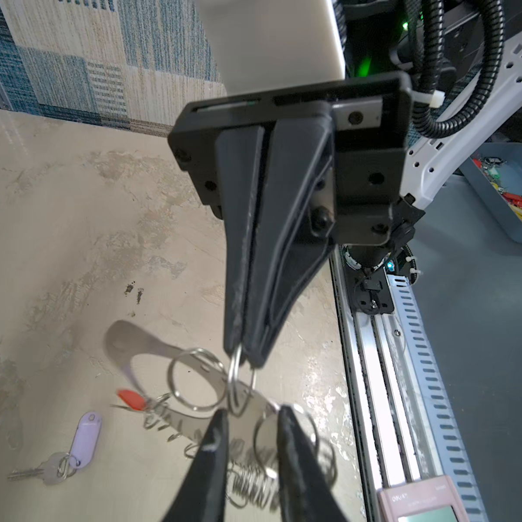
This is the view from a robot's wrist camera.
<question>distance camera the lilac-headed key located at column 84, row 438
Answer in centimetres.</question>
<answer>30.6</answer>
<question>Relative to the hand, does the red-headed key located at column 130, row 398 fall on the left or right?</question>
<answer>left</answer>
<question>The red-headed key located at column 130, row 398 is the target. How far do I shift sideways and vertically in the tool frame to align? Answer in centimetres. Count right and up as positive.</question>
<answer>(-14.2, -20.1)</answer>
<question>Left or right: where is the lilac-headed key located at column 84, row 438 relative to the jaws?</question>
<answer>left</answer>
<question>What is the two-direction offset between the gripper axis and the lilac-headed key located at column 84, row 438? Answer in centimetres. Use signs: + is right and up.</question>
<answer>(-17.8, -21.2)</answer>
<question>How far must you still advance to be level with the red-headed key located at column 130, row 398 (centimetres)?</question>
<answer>16.5</answer>
